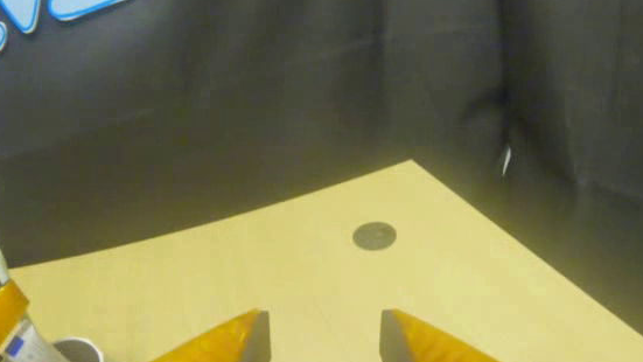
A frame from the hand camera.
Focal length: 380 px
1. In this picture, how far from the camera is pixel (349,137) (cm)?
Looks like 62.0cm.
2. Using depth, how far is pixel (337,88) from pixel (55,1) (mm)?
Somewhere around 448mm.
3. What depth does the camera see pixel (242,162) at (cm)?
56.7cm.
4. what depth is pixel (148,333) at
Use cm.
That's 35.0cm.
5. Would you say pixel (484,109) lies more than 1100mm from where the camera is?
No.
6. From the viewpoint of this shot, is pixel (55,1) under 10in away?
No.
